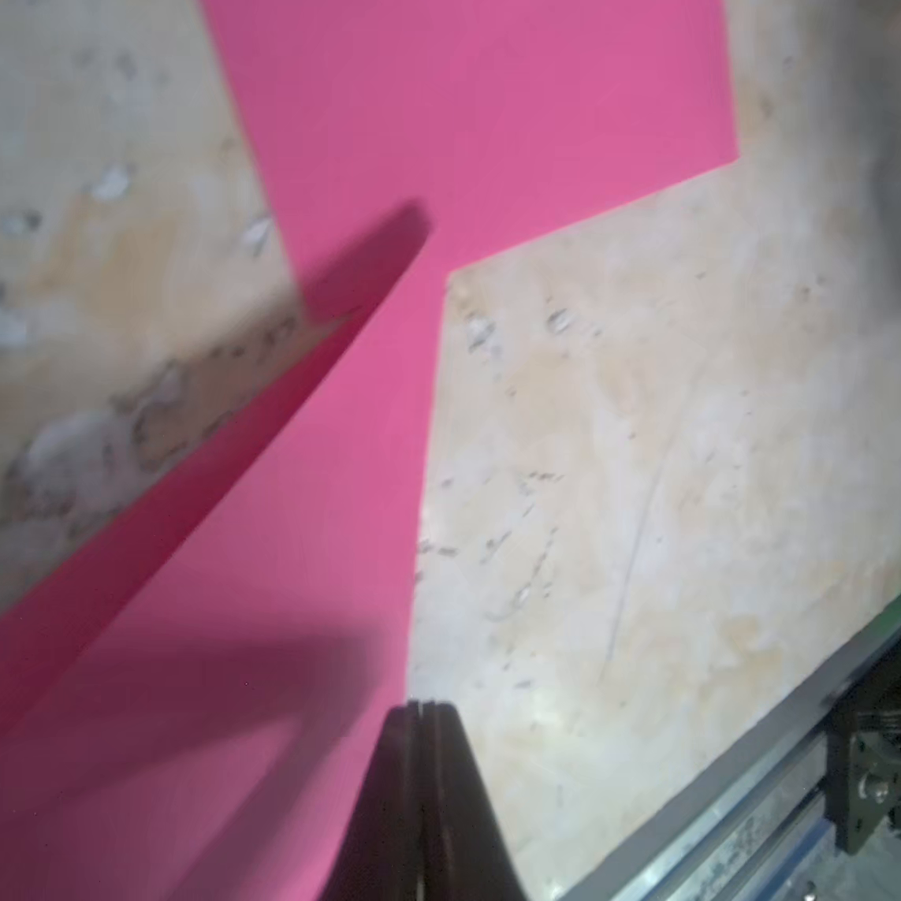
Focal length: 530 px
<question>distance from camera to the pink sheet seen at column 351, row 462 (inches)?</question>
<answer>4.1 inches.</answer>
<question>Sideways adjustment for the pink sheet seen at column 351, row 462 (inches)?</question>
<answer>0.6 inches left.</answer>
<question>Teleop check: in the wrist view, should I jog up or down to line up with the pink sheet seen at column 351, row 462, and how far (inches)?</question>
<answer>1.4 inches up.</answer>
